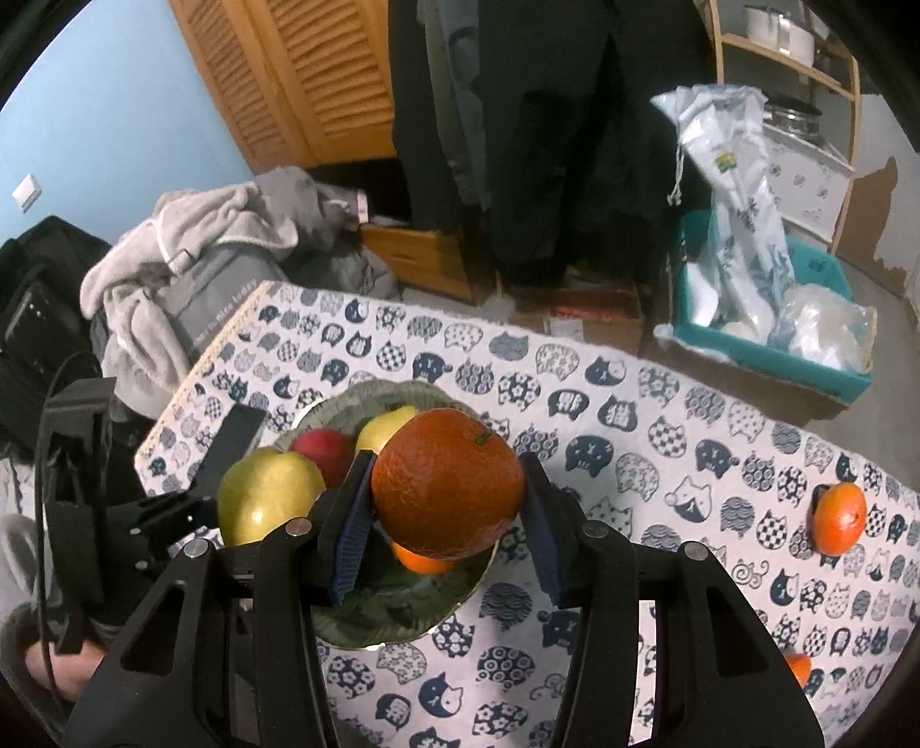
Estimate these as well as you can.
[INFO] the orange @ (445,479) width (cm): 4.3
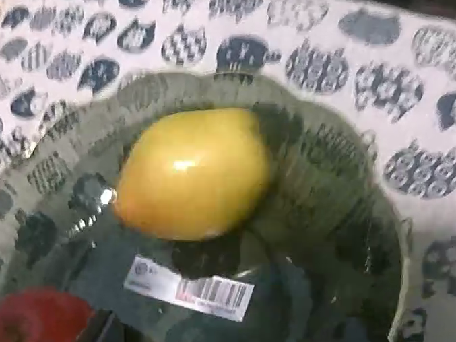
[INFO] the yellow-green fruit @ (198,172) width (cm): 7.8
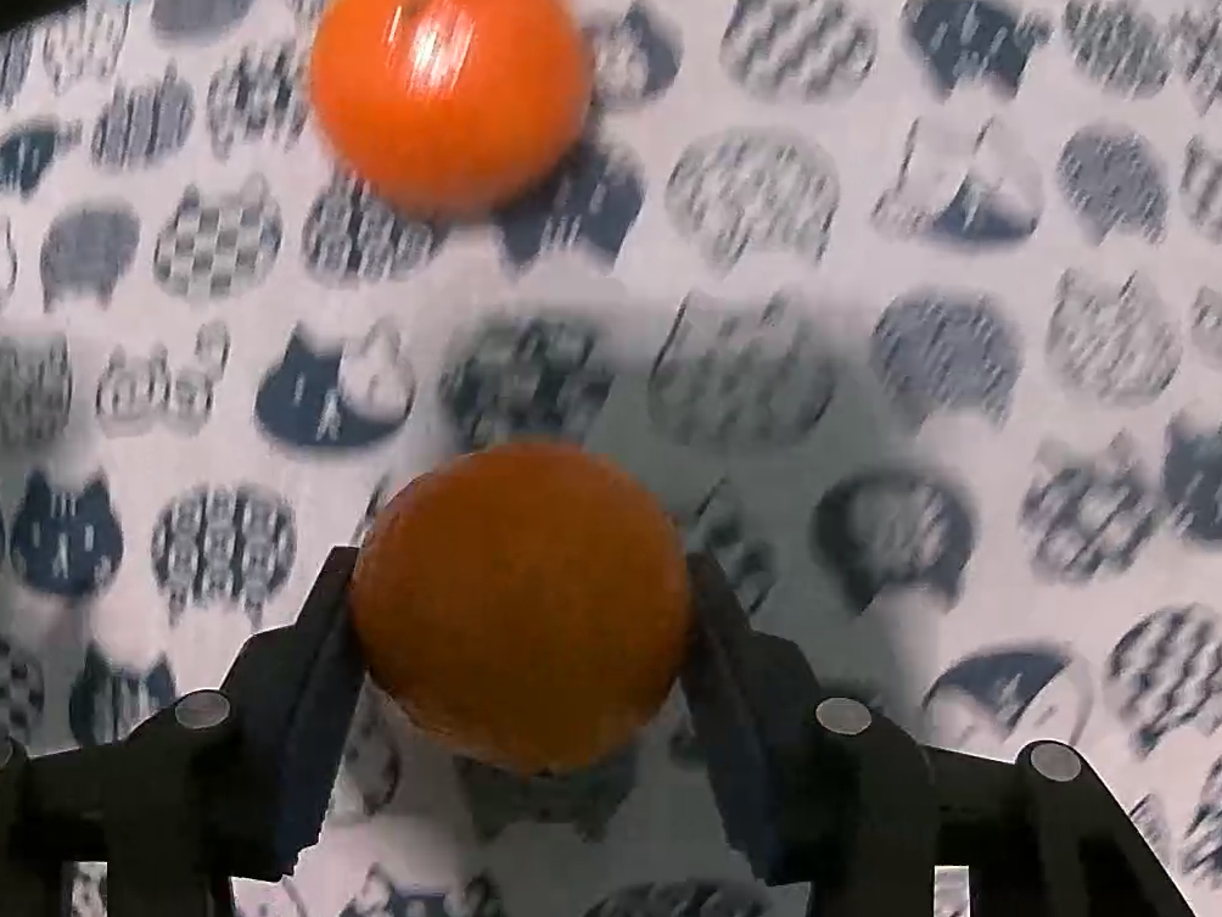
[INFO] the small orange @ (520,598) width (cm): 4.5
